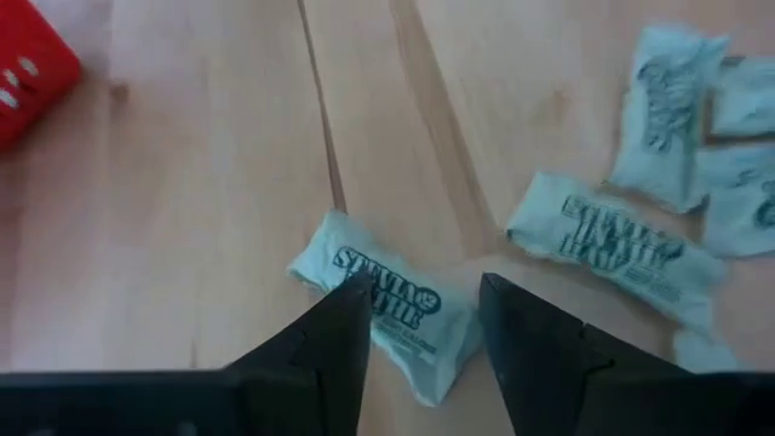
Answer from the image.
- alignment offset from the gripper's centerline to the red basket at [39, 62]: 144 millimeters to the left, then 62 millimeters up
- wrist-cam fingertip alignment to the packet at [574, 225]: 40 millimeters to the right, then 18 millimeters up
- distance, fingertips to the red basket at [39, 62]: 168 millimeters
